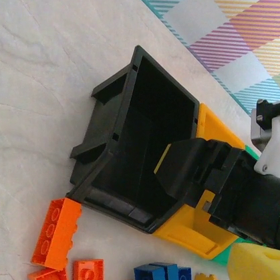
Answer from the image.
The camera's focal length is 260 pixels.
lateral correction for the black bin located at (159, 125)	right
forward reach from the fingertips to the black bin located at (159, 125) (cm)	29.9
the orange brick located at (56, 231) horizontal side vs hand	left
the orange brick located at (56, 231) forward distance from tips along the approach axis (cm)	11.7
